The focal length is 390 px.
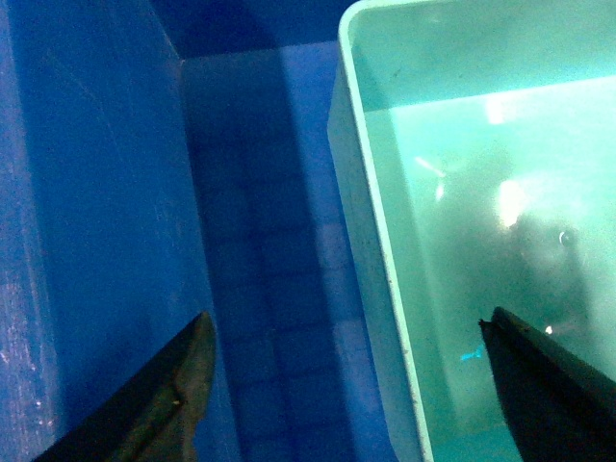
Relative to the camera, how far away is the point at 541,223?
26.2cm

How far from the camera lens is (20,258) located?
9.5 cm

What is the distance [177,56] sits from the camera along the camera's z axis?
272 millimetres

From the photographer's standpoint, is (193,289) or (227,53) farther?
(227,53)

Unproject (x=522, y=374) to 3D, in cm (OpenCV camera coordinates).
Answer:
(4.5, 3.0, 8.6)

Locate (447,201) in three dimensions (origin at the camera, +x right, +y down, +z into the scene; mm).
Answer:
(85, -25, 257)

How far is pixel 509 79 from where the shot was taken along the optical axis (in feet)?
0.865

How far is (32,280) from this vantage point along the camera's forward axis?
9.5cm

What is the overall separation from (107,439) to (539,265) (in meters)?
0.268

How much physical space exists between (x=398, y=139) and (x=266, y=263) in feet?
0.393

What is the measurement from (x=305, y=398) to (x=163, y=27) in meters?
0.247

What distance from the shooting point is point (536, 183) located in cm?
26.4

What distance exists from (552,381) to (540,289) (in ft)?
0.683

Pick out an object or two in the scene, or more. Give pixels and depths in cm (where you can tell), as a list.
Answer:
- box (482, 173): 26.1 cm
- crate wall (97, 193)

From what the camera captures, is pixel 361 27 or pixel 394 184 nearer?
pixel 361 27

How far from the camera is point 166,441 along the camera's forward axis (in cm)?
7.4

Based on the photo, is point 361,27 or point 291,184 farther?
point 291,184

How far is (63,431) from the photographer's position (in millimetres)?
89
